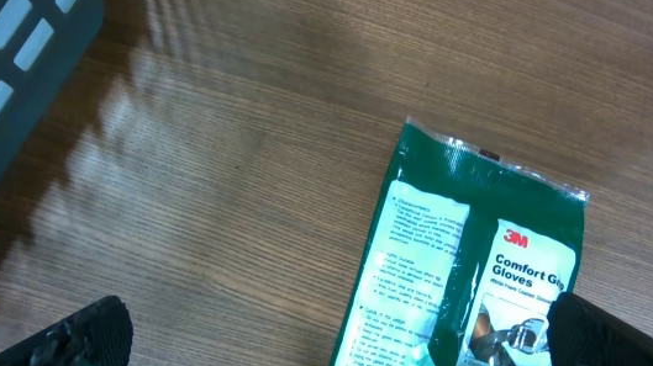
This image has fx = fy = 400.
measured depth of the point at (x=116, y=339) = 0.086 m
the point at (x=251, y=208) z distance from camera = 0.250 m
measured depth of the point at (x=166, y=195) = 0.247 m
